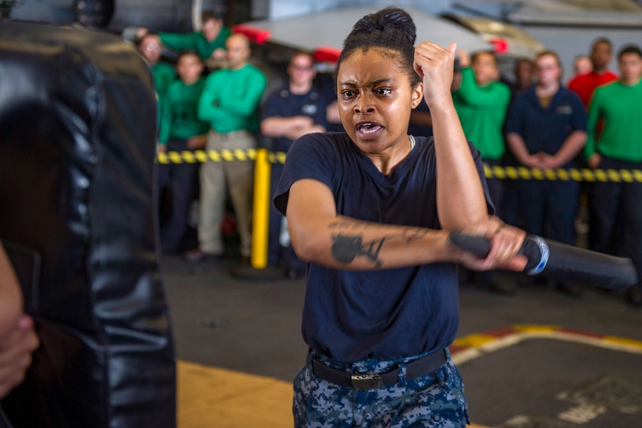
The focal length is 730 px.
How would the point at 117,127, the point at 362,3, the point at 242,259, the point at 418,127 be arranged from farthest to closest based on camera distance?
the point at 362,3, the point at 242,259, the point at 418,127, the point at 117,127

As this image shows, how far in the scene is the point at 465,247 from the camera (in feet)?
4.60

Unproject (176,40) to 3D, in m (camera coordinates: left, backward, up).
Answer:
(1.60, -8.12, 1.92)

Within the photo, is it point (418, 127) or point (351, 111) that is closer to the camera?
point (351, 111)

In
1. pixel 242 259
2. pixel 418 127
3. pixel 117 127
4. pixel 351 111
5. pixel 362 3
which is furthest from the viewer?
pixel 362 3

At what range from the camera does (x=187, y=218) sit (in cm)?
761

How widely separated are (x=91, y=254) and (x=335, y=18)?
8601 millimetres

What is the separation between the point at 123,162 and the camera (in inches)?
58.4

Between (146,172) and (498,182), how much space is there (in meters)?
5.34

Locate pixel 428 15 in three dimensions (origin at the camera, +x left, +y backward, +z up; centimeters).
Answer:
(-162, -1101, 298)

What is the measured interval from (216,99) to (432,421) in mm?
5508

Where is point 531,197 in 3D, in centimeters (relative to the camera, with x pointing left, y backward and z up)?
(-188, -652, 15)

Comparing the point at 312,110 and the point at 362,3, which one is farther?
the point at 362,3

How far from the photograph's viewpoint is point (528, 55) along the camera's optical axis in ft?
37.9

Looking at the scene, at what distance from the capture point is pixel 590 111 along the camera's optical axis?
21.2 ft

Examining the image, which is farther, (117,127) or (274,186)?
(274,186)

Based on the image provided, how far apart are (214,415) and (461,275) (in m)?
4.04

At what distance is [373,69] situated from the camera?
1.69 m

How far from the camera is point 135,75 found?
1.51 meters

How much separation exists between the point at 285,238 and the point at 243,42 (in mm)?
1862

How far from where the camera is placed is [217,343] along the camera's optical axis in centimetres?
473

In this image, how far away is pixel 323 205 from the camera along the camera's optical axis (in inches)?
63.4

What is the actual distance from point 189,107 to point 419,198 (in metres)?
5.81
